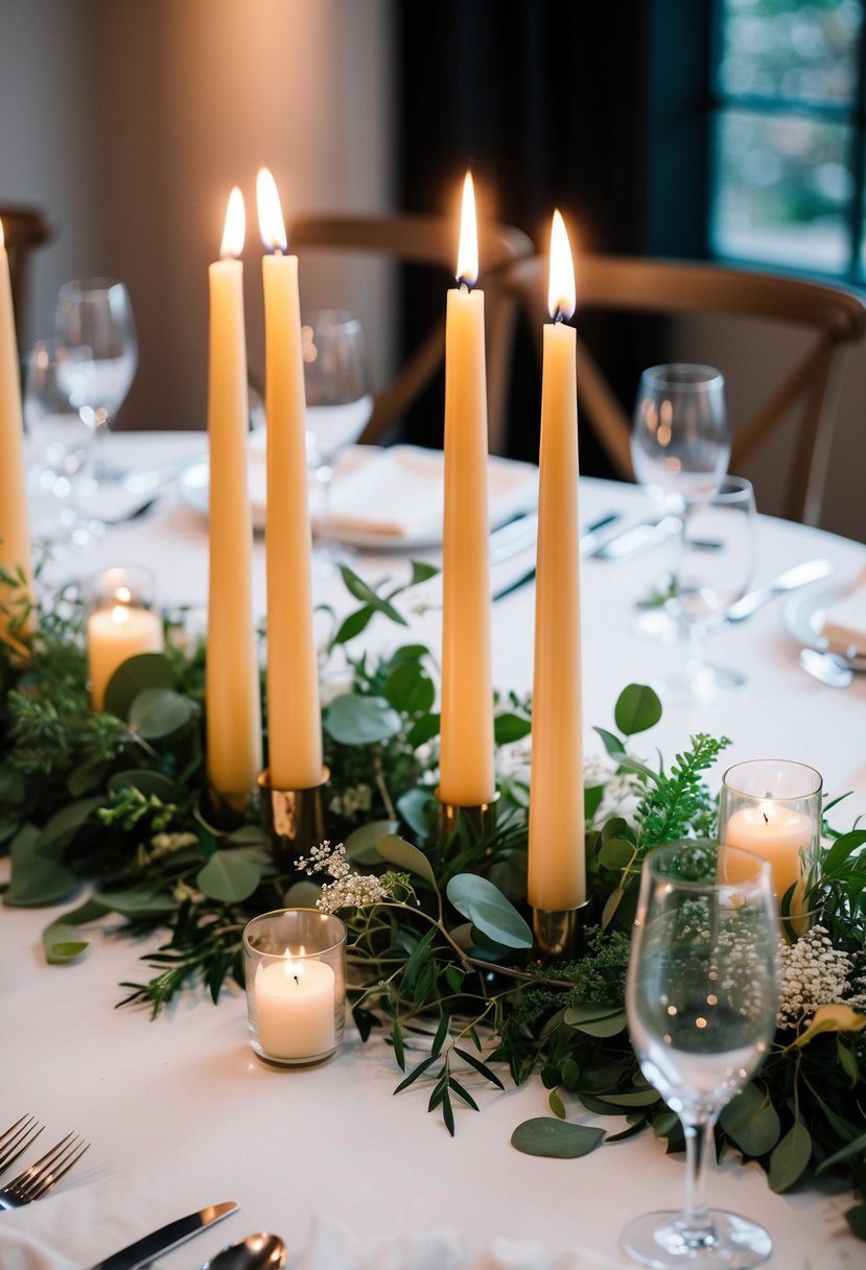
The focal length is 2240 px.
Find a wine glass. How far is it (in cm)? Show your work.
Pixel: (334, 400)
Edges: (327, 563), (336, 309)
Apparent size = √((336 − 327)² + (563 − 309)²) = 254 px
Actual size ≈ 16.6 cm
Distance from the camera = focal length × actual size / apparent size = 2240 × 16.6 / 254 = 146.4 cm
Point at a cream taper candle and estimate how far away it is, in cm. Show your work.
Pixel: (559, 618)
Edges: (554, 909), (559, 217)
Apparent size = √((559 − 554)² + (909 − 217)²) = 692 px
Actual size ≈ 29.4 cm
Distance from the camera = focal length × actual size / apparent size = 2240 × 29.4 / 692 = 95.2 cm
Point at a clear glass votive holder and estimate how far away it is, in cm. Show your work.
Pixel: (776, 824)
Edges: (755, 758), (804, 927)
Apparent size = √((804 − 755)² + (927 − 758)²) = 176 px
Actual size ≈ 7.5 cm
Distance from the camera = focal length × actual size / apparent size = 2240 × 7.5 / 176 = 95.5 cm
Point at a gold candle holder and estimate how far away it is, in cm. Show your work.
Pixel: (294, 817)
Edges: (293, 790), (293, 864)
Apparent size = 864 − 790 = 74 px
Actual size ≈ 3.4 cm
Distance from the camera = focal length × actual size / apparent size = 2240 × 3.4 / 74 = 102.9 cm
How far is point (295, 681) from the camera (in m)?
1.032
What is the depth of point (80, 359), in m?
1.555
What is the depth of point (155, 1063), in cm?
97.9
